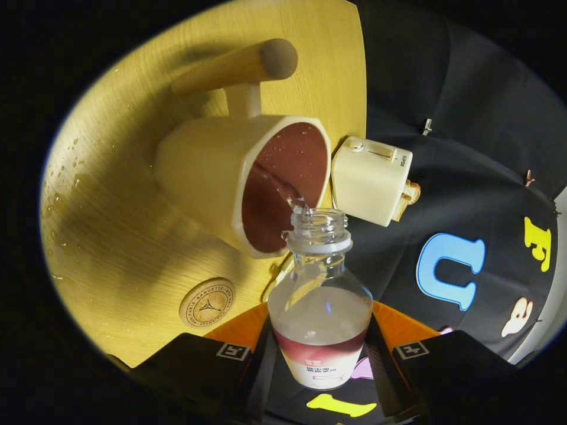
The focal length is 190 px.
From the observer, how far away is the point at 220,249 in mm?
217

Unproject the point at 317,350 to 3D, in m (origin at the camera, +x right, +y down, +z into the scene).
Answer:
(0.014, 0.087, 0.079)

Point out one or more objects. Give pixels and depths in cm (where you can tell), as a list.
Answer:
- bottle (319, 307): 8.4 cm
- coaster (207, 303): 20.6 cm
- tabletop (118, 236)
- cup (248, 183)
- round wooden handle (239, 66)

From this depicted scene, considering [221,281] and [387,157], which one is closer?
[221,281]

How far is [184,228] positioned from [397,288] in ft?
2.096

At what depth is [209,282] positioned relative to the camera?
20.5cm

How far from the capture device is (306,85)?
236 mm

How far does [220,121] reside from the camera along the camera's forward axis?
3.04 inches

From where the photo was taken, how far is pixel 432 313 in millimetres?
416

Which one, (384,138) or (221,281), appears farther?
(384,138)

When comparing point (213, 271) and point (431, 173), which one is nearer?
point (213, 271)

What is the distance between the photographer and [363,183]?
362 mm

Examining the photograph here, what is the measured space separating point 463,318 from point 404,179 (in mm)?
644

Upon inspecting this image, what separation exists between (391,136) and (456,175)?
423 mm

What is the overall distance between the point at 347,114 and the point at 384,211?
11.23 inches

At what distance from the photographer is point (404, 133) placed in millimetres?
825

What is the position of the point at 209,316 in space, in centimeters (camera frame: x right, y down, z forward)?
(-10.9, 15.6, 21.3)

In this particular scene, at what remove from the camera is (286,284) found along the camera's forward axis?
10.0cm
